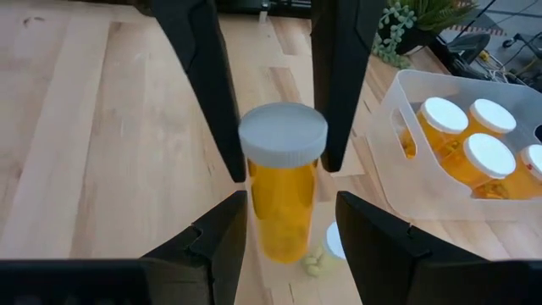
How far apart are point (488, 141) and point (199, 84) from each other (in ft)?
0.962

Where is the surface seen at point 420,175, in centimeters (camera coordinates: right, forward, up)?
(13.1, 23.6, -2.0)

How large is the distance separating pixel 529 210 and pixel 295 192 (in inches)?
11.96

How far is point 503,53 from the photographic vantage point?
8.522 ft

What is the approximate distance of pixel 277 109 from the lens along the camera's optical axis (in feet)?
0.259

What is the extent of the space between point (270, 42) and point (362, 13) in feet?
1.199

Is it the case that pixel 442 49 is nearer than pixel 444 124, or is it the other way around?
pixel 444 124

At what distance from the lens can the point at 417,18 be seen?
1.297 feet

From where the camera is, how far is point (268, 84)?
1.150 feet

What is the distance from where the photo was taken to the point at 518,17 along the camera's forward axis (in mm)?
3249

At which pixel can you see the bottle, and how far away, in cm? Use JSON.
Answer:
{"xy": [282, 191], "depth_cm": 8.0}

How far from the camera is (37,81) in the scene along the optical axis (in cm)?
28.3

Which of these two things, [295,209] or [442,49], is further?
[442,49]

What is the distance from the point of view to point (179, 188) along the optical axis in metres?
0.246

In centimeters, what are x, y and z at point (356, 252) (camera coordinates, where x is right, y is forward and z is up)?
(2.8, 8.7, -3.2)

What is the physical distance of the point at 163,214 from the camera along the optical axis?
23.0cm

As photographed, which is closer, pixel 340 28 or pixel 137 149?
pixel 340 28

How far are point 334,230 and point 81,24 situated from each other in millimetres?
393
